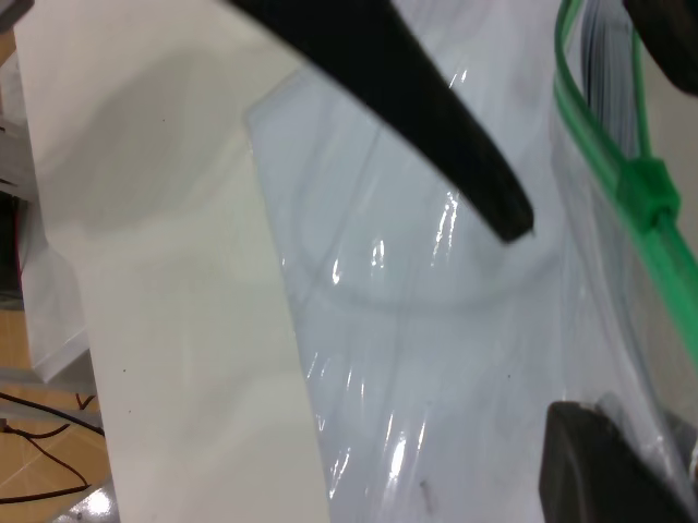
Compared with the spot at (x=375, y=271), is the spot at (x=626, y=499) closer to the camera?
A: No
B: Yes

B: Yes

Can you tell if the spot at (x=75, y=186) is closer to the camera than the spot at (x=328, y=323)?
A: No
B: Yes

A: No

Which is farther out, the spot at (x=666, y=486) or the spot at (x=280, y=121)?
A: the spot at (x=280, y=121)
B: the spot at (x=666, y=486)

A: the spot at (x=280, y=121)

Work out how far the spot at (x=75, y=186) is from the spot at (x=328, y=323).
A: 12.3 cm
B: 25.6 cm
C: 53.0 cm

B: 25.6 cm

Camera distance of the spot at (x=70, y=198)?
A: 23.4 cm
B: 47.4 cm

B: 47.4 cm

